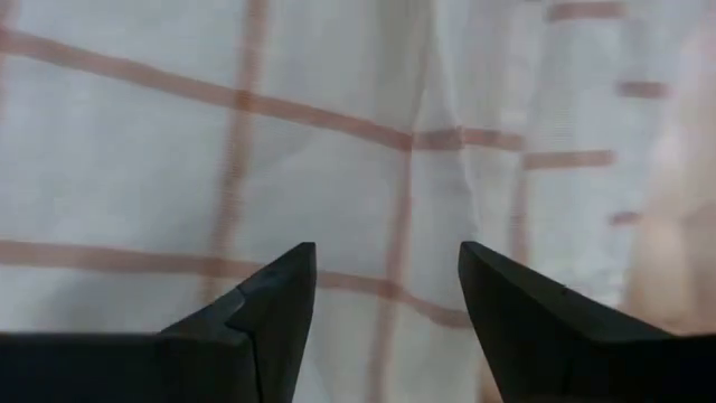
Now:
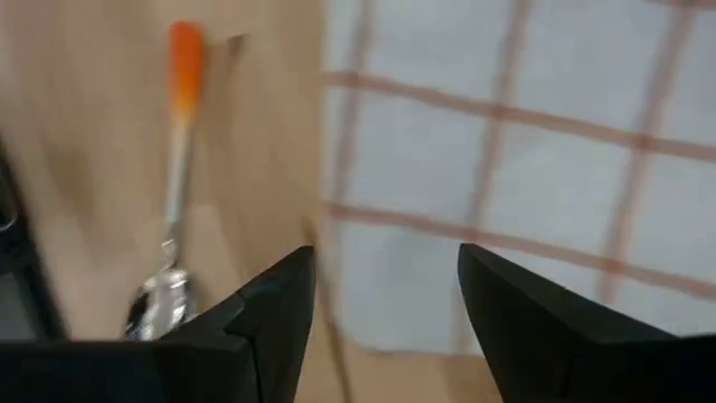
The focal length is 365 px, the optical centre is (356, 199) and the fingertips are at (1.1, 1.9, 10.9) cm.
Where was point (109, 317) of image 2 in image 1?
out of view
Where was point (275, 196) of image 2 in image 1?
out of view
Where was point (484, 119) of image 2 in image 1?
[225, 109]
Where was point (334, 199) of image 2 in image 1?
out of view
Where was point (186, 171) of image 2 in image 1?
out of view
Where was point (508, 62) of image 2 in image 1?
[252, 34]
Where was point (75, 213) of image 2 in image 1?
out of view
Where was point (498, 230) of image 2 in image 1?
[253, 257]
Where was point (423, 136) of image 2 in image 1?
[126, 129]
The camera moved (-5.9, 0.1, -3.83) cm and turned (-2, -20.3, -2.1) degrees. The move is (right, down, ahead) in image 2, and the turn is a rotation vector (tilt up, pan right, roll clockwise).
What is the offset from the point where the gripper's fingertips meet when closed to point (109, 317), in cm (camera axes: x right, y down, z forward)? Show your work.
Same point in image 1: out of view, so can't triangulate
Depth ~ 18.9 cm
Right of the camera ~ -13.0 cm
Down from the camera ~ 6.2 cm
From the fingertips = (right, down, depth) - fingertips = (-13.0, 6.2, 18.9) - (1.1, 1.9, 10.9) = (-14.1, 4.3, 8.0) cm
Between the fingers? no
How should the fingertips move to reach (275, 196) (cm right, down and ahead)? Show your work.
Same point in image 1: out of view, so can't triangulate
Depth ~ 18.0 cm
Right of the camera = (x - centre x) * depth / focal length = (275 - 356) * 18.0 / 365 = -4.0 cm
Down from the camera = (y - centre y) * depth / focal length = (196 - 199) * 18.0 / 365 = -0.1 cm
From the fingertips = (right, down, depth) - fingertips = (-4.0, -0.1, 18.0) - (1.1, 1.9, 10.9) = (-5.1, -2.0, 7.1) cm
Between the fingers? no
